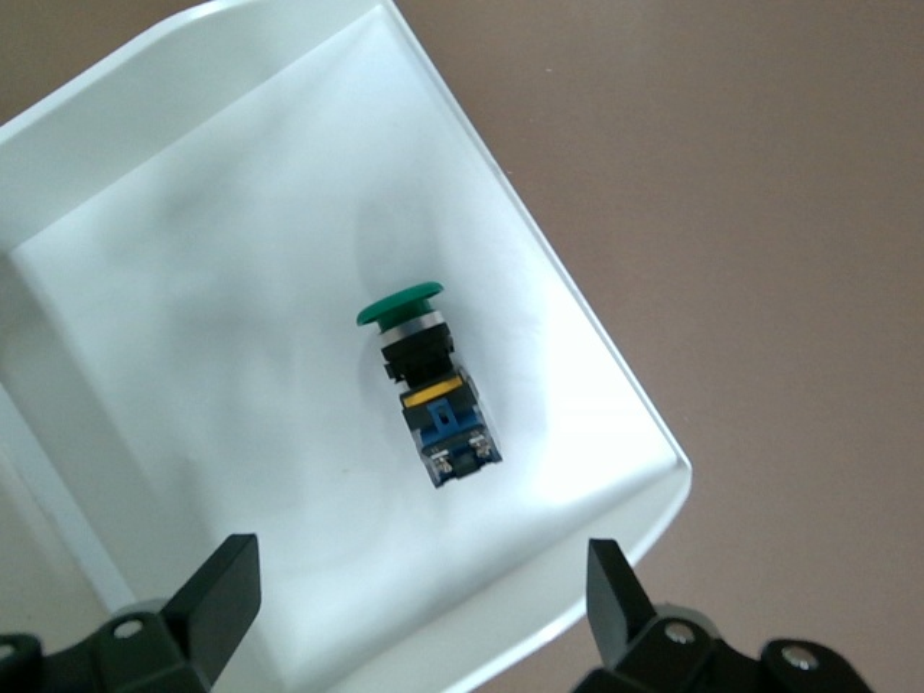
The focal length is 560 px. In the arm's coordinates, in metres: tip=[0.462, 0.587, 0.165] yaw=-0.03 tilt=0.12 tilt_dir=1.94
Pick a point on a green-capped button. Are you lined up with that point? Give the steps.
Green-capped button: pixel (426, 380)
Going straight down, the gripper lands at: (450, 474)
Error right in the image ≈ -0.007 m
Error up in the image ≈ 0.047 m
Image right, in the arm's axes = (cos(yaw), sin(yaw)) = (cos(-0.03), sin(-0.03)) = (1.000, -0.030)
Image up, in the arm's axes = (-sin(yaw), cos(yaw)) = (0.030, 1.000)
Move = error right × image right + error up × image up = -0.007 × (1.000, -0.030) + 0.047 × (0.030, 1.000) = (-0.006, 0.047) m
New position = tip + move = (0.462, 0.587) + (-0.006, 0.047) = (0.456, 0.634) m
Length of the move = √((-0.006)² + 0.047²) = 0.047 m
Lined up (within 0.02 m)? 0.047 ≥ 0.02, so no
